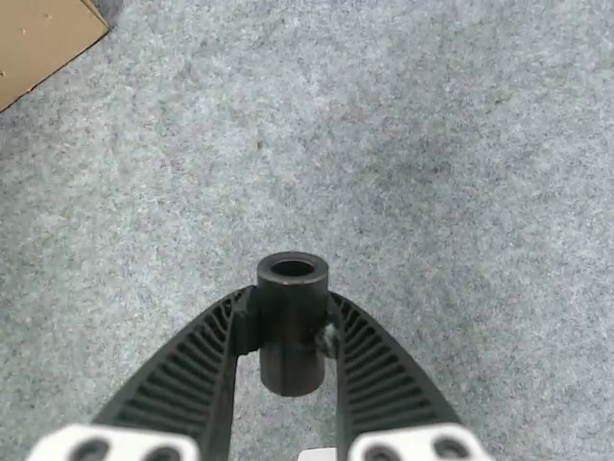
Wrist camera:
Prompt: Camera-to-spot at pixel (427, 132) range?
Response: The depth is 26.3 centimetres.

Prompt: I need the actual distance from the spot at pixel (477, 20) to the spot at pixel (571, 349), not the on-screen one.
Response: 20.3 centimetres or so.

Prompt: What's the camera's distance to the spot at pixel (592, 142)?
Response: It's roughly 25.5 centimetres from the lens.

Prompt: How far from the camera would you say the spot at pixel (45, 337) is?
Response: Its depth is about 26.5 centimetres.

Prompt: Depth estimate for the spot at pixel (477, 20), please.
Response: Maybe 27.1 centimetres.

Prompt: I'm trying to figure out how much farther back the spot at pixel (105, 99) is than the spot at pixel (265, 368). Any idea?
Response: The spot at pixel (105, 99) sits 15.1 centimetres further back.

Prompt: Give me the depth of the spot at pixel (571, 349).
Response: It's about 24.0 centimetres away.

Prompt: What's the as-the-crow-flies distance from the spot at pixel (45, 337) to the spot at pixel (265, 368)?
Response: It comes to 20.2 centimetres.

